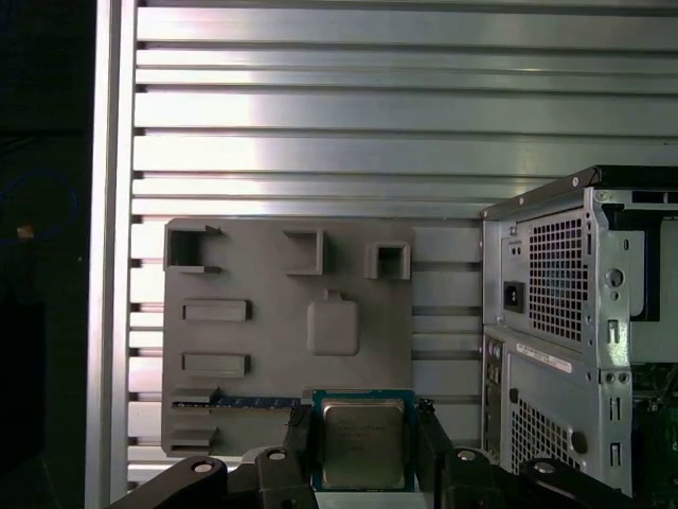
quick check: the bench seen at (371, 127) or the spot at (30, 479) closer to cam? Tell me briefly.
The nearer one is the bench seen at (371, 127).
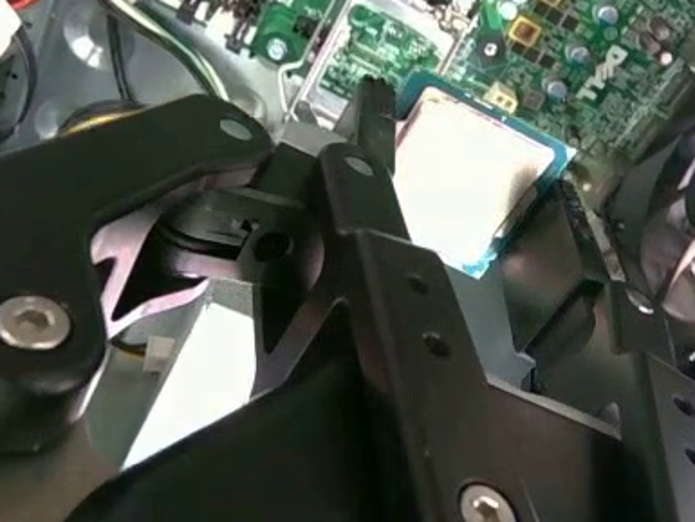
quick check: the spot at (208, 138) or the spot at (147, 360) closer to cam? Tell me briefly.
The nearer one is the spot at (208, 138).
